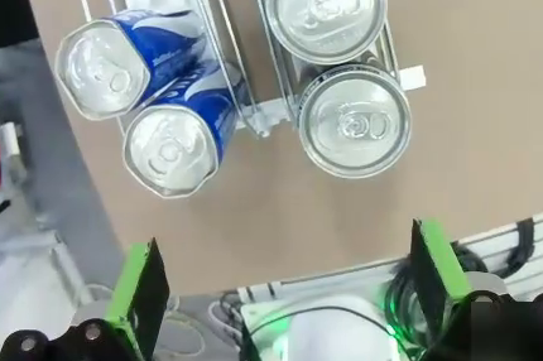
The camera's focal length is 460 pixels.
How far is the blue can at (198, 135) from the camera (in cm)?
23.8
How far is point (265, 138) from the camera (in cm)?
37.7
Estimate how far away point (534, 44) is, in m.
0.337
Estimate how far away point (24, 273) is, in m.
1.448
